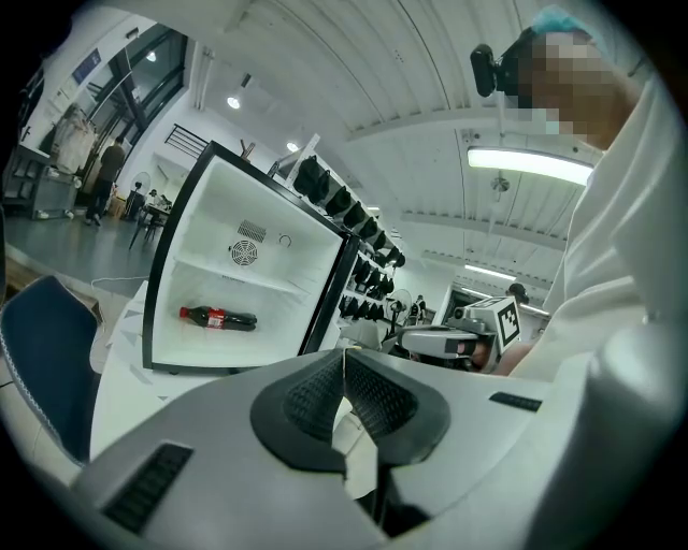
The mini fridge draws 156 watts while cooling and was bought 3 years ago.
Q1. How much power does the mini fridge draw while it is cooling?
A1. It draws 156 watts while cooling.

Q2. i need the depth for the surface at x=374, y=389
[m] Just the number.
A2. 0.07

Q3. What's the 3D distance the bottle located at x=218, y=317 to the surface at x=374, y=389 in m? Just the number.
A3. 0.50

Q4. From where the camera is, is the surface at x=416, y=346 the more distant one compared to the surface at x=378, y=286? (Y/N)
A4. N

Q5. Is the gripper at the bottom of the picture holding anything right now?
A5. No, it doesn't appear to be holding anything.

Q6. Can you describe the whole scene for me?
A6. This is a fisheye view from a gripper in a bright indoor workspace with a white ceiling and strip lights. In front of it is an open, white-lined mini fridge with a bottle of dark drink lying inside, and a person in a white top is on the right. Rows of dark items hang along a rack behind the fridge, and someone is walking in the background on the left.

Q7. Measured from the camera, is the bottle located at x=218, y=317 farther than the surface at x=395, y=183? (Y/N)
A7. N

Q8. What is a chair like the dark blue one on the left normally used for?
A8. Sitting on.

